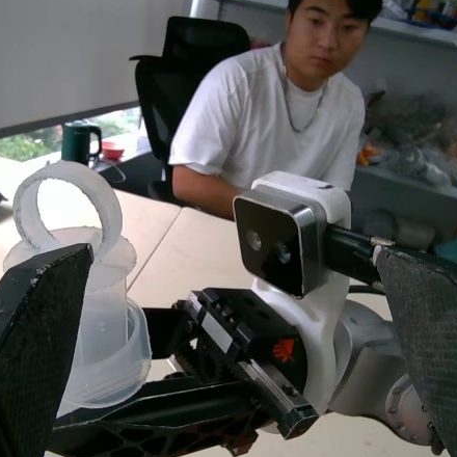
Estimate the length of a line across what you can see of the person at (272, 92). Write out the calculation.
Real size ≈ 39.0 cm
Opposite edges: (202, 82), (364, 107)
Apparent size = √((364 − 202)² + (107 − 82)²) = 164 px
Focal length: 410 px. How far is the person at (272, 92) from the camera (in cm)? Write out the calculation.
Distance from the camera = focal length × real size / apparent size = 410 × 39.0 / 164 = 97.5 cm
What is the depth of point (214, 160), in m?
0.919
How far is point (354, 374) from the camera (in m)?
0.207
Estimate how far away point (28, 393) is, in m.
0.067
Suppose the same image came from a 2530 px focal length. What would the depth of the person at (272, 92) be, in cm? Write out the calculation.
Distance from the camera = focal length × real size / apparent size = 2530 × 39.0 / 164 = 601.6 cm
